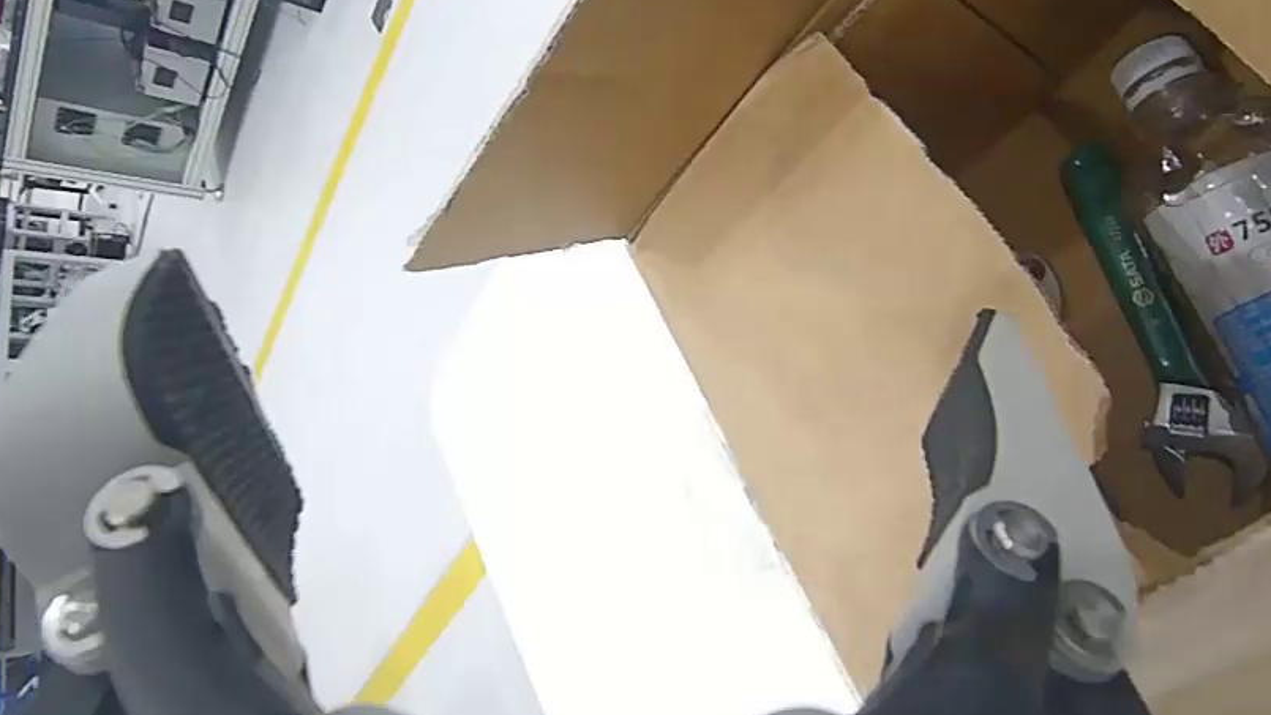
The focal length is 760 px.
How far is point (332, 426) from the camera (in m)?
2.366
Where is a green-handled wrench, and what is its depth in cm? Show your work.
Position in the image: (1194, 419)
Edge pixels: (1060, 169), (1208, 457)
Apparent size = √((1208 − 1060)² + (457 − 169)²) = 324 px
Real size ≈ 13.4 cm
Depth = focal length × real size ÷ apparent size = 760 × 13.4 ÷ 324 = 31.4 cm
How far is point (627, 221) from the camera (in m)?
0.324
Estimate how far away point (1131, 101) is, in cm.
29.9
